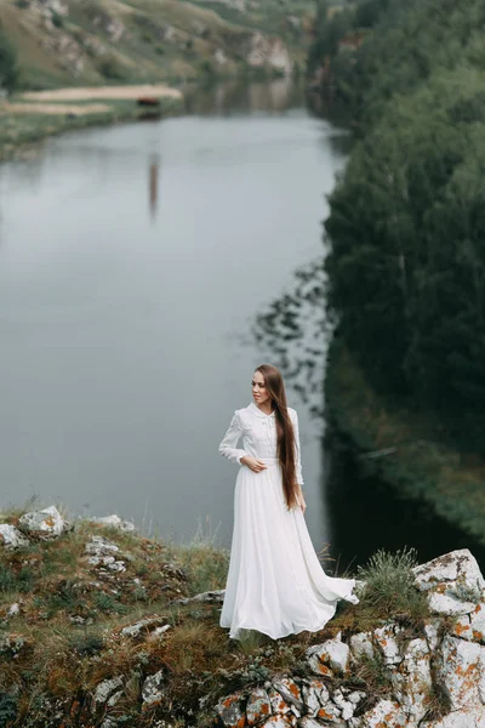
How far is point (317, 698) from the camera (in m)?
9.828
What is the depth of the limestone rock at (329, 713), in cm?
976.6
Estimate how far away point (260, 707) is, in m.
9.609
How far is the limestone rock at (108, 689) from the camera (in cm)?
1014.8
